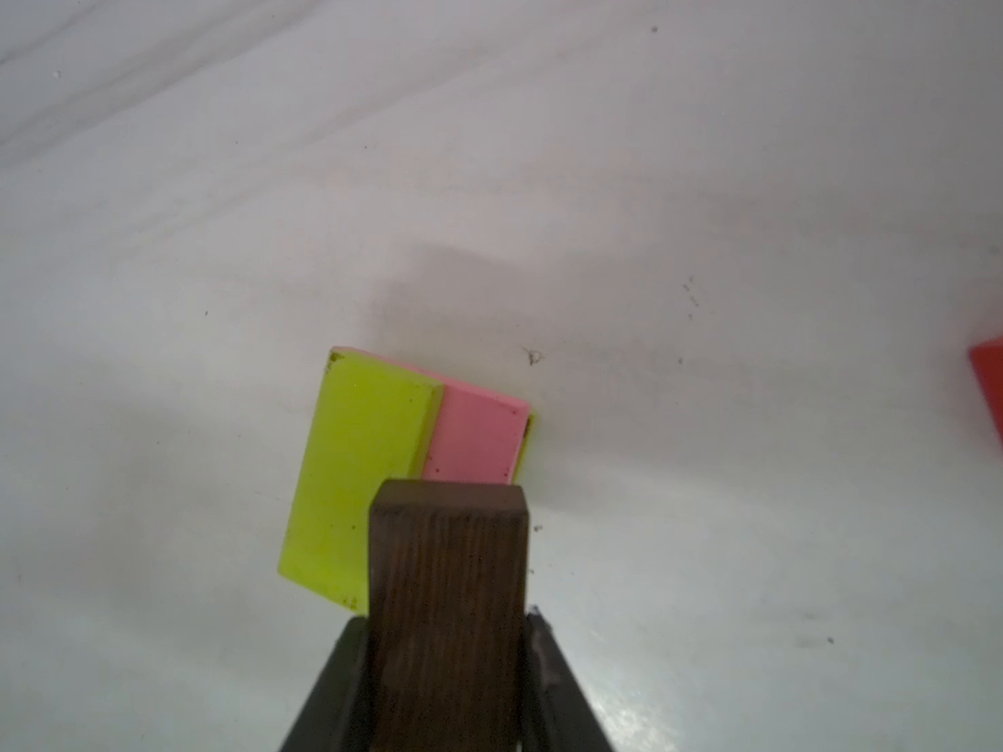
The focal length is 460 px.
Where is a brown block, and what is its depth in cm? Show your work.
Position in the image: (450, 534)
Endpoints: (371, 641), (519, 648)
Size in the image = √((519 − 371)² + (648 − 641)²) = 148 px
Physical size ≈ 2.7 cm
Distance from the camera = focal length × physical size / size in the image = 460 × 2.7 / 148 = 8.4 cm
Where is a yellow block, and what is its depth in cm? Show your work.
Position in the image: (377, 404)
Endpoints: (325, 596), (389, 363)
Size in the image = √((389 − 325)² + (596 − 363)²) = 242 px
Physical size ≈ 6.1 cm
Distance from the camera = focal length × physical size / size in the image = 460 × 6.1 / 242 = 11.6 cm
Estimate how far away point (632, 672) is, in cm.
14.4
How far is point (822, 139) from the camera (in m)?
0.126
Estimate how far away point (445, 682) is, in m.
0.084
